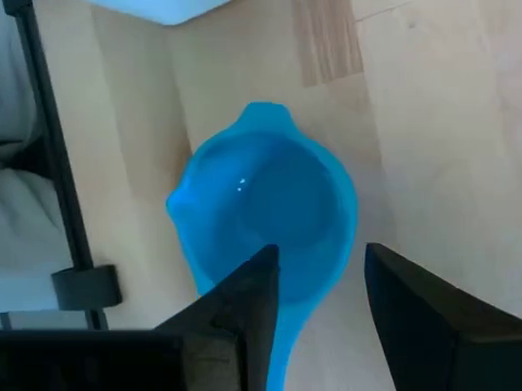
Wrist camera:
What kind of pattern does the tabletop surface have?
Wood grain
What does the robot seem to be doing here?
It seems to be lining up its open gripper to pick up the blue scoop-like item.
Am I, at my fingertips, closer than 3 centimetres to the spot at column 268, row 222? Reply YES or NO.
NO.
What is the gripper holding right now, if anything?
Nothing that can be seen
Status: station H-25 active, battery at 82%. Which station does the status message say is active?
H-25
